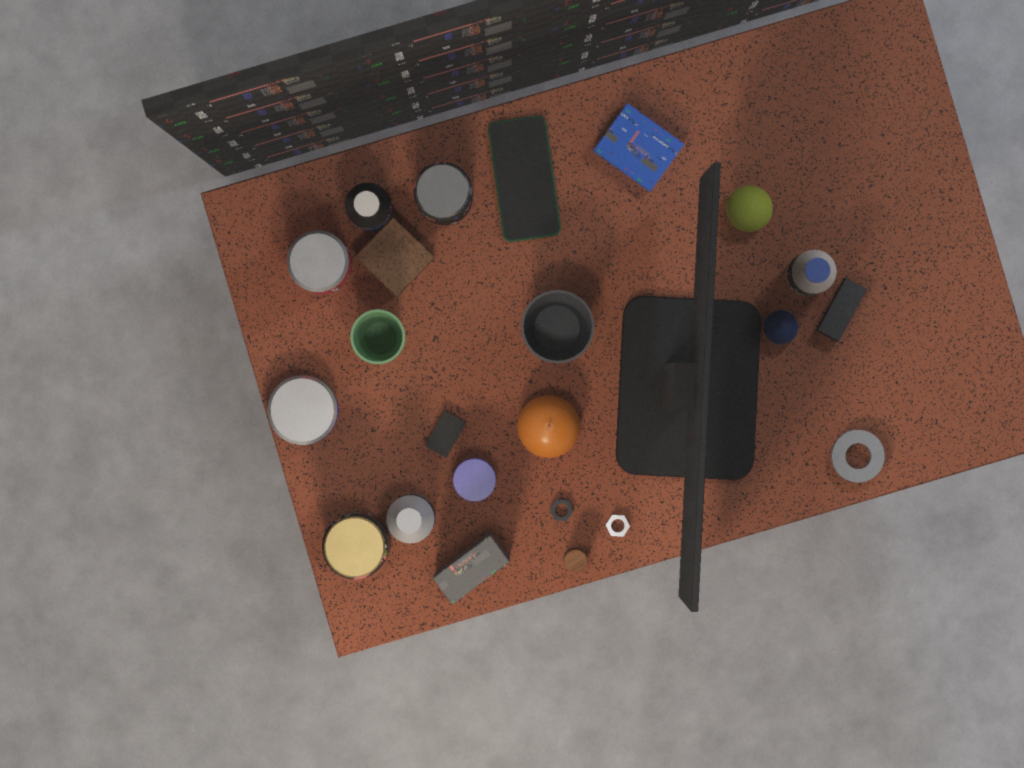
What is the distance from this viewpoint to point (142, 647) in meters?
5.235

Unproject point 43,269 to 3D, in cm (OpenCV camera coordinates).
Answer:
(-67.4, -16.5, 523.7)

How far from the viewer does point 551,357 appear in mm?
4399

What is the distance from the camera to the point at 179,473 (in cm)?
523.6

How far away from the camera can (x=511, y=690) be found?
5235 mm

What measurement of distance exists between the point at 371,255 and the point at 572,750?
1.087m

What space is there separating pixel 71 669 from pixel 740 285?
4.286 feet

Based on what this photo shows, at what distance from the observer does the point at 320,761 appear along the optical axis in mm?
5235

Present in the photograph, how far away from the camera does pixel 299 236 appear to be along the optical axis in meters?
4.361

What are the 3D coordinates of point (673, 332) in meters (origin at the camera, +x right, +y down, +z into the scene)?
(0.198, -0.063, 4.457)

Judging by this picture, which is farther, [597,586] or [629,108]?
[597,586]

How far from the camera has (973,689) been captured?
17.175 ft

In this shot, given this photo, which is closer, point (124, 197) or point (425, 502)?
point (425, 502)

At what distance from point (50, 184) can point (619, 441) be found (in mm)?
1170

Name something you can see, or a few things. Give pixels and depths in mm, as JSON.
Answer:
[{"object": "box", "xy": [395, 257], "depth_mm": 4430}]

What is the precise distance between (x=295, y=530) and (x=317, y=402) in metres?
0.829

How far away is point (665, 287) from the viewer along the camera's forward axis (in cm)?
446.7
